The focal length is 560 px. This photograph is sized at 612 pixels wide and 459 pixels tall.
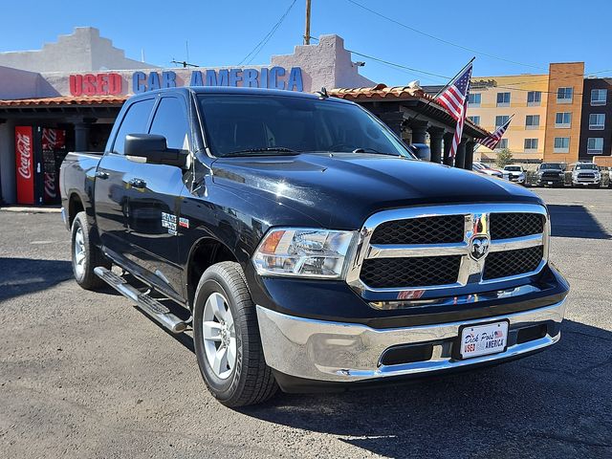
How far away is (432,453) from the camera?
109 inches

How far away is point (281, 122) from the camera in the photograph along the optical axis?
4.18 metres

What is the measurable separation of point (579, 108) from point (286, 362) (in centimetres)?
6581

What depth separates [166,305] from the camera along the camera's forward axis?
5.33 metres

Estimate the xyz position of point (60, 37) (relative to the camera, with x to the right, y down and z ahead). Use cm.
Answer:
(-903, -706, 2052)

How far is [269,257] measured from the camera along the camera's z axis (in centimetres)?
279

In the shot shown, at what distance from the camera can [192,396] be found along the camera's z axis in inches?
136

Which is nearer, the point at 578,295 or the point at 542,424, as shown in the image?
the point at 542,424

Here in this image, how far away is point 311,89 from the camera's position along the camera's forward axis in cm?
1473

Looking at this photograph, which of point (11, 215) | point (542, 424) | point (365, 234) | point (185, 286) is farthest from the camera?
point (11, 215)

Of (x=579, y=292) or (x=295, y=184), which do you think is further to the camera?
(x=579, y=292)

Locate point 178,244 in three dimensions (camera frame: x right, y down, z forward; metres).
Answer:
(-0.85, 0.10, 3.71)

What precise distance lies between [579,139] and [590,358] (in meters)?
64.1

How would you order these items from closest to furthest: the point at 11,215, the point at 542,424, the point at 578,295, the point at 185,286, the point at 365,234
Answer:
the point at 365,234 < the point at 542,424 < the point at 185,286 < the point at 578,295 < the point at 11,215

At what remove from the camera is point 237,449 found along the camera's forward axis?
9.26 ft

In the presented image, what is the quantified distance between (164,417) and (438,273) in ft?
5.70

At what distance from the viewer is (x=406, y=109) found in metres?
13.0

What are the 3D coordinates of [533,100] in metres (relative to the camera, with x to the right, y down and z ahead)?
(25.58, -14.48, 62.75)

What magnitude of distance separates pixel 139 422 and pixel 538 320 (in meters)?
2.30

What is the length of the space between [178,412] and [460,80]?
11.8 metres

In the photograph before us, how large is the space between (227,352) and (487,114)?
6568 centimetres

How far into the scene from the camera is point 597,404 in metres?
3.38
